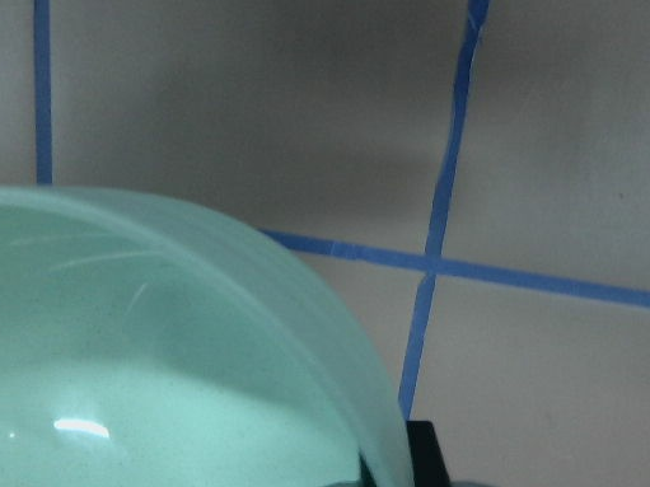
[INFO] camera-to-pixel (14, 239) distance: 14.7 cm
[INFO] camera range to pixel (394, 365): 36.4 cm
[INFO] depth to pixel (443, 97): 32.1 cm
[INFO] distance camera to pixel (249, 216): 35.2 cm
[INFO] pixel (333, 280) distance from lens: 35.6 cm
